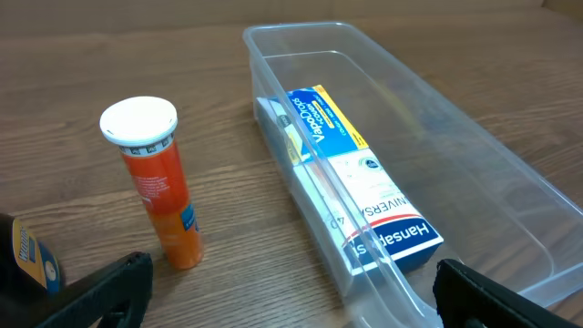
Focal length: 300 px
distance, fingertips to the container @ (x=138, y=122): 10 centimetres.
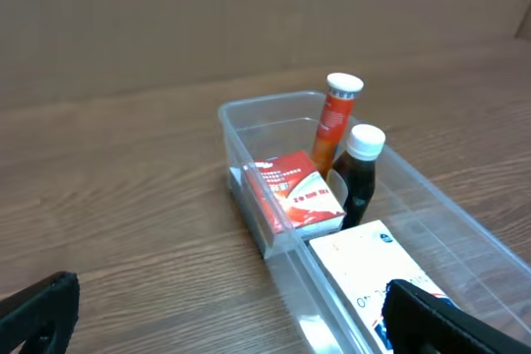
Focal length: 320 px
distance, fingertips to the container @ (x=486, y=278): 24 centimetres.
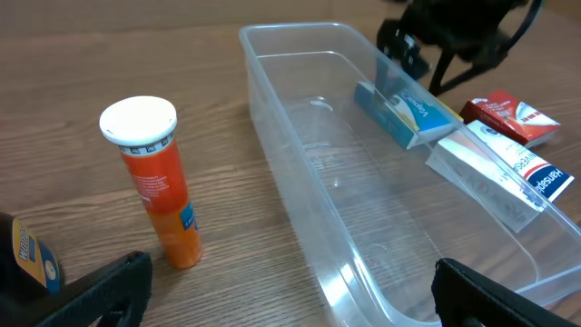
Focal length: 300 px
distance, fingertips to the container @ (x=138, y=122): 10 centimetres.
